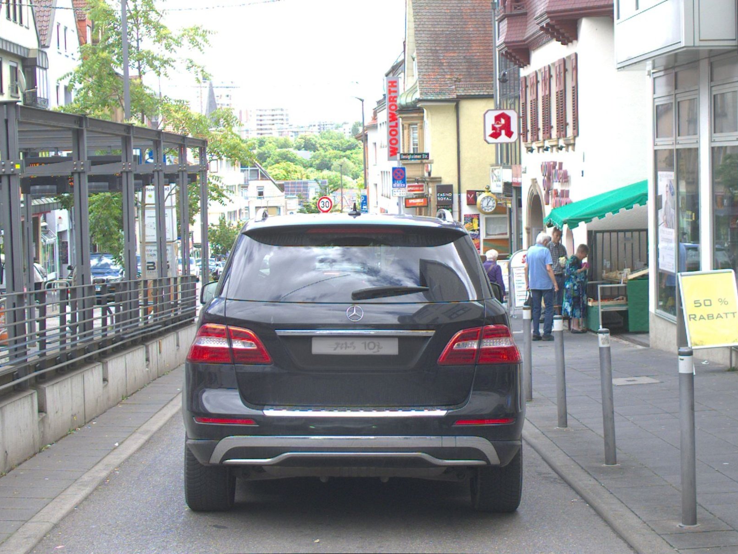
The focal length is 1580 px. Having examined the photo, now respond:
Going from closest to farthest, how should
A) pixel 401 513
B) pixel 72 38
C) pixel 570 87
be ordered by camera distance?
pixel 401 513 < pixel 570 87 < pixel 72 38

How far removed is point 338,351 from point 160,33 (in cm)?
2530

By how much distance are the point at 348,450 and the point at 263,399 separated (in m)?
0.51

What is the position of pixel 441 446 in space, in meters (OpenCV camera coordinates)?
(0.37, 0.86, 8.04)

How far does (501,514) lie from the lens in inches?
346

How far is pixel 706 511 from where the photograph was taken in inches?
328

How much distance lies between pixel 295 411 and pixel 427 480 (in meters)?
0.80

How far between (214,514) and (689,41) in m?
10.7

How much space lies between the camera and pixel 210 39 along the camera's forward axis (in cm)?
3087

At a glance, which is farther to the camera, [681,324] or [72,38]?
[72,38]

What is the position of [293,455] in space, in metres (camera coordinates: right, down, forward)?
(-0.38, 0.90, 8.03)

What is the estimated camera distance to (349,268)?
824cm

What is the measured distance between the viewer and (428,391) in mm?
8121

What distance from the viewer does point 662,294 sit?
2599 cm

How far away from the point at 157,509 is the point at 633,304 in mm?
18430

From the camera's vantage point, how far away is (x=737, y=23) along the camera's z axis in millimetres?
17263

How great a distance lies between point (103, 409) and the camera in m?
14.0

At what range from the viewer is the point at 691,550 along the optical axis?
8046 mm

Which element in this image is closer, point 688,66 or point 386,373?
point 386,373

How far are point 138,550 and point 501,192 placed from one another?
46.5m

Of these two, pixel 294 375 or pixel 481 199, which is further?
pixel 481 199

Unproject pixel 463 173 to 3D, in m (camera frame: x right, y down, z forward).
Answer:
(3.85, -4.16, 64.20)

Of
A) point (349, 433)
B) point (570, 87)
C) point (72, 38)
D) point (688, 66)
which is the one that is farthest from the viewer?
point (72, 38)
